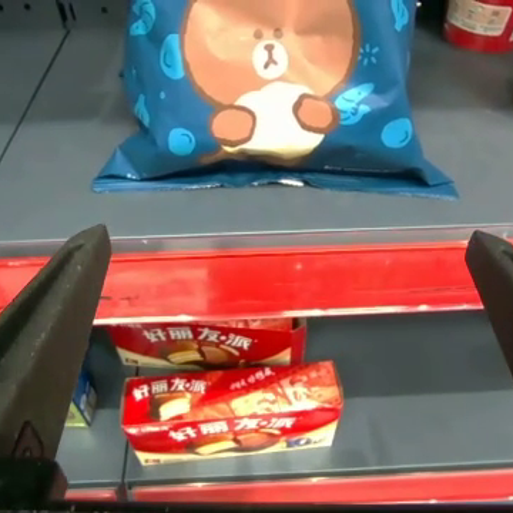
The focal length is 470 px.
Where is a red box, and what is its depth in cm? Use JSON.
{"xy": [237, 412], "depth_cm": 49.3}
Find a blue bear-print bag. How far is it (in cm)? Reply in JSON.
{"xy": [265, 79], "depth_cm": 23.2}
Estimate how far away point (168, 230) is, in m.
0.256
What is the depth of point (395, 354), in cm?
66.6
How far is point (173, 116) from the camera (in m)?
0.238
